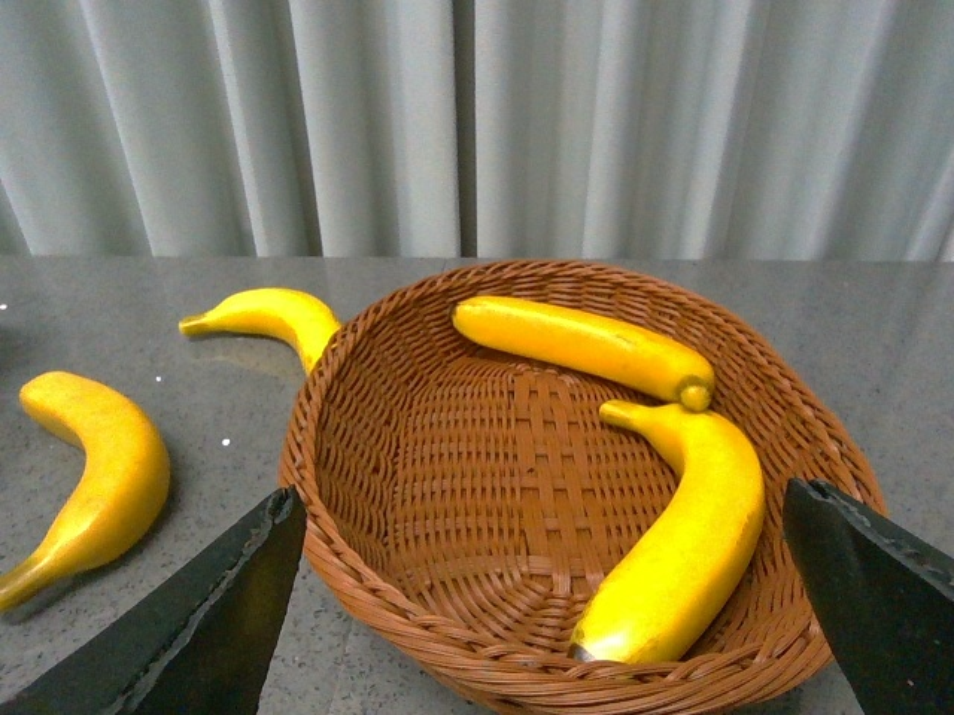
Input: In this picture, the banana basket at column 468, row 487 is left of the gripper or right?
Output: Left.
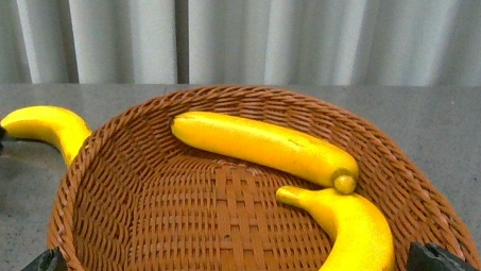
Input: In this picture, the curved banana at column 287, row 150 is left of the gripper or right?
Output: Right.
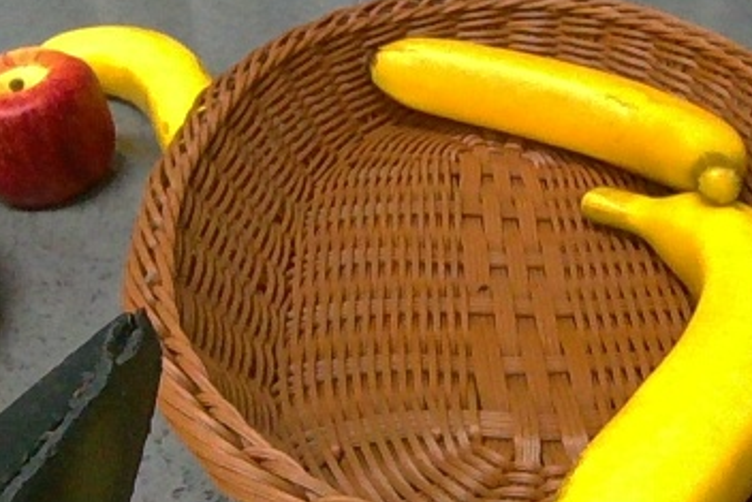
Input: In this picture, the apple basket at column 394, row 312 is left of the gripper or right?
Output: Left.
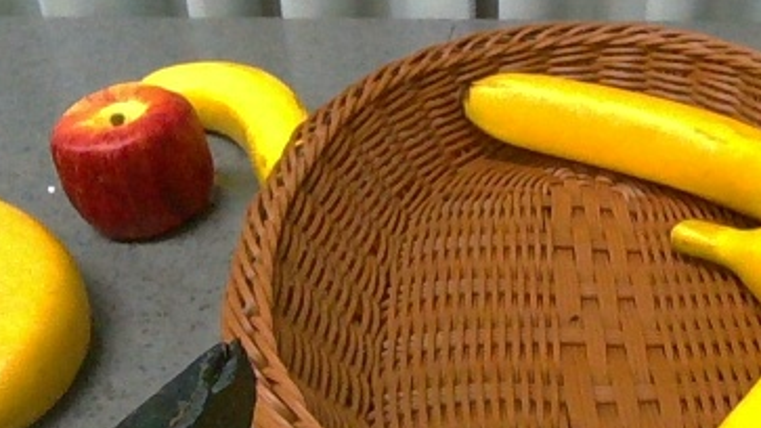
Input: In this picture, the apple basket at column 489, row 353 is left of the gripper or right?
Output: Left.
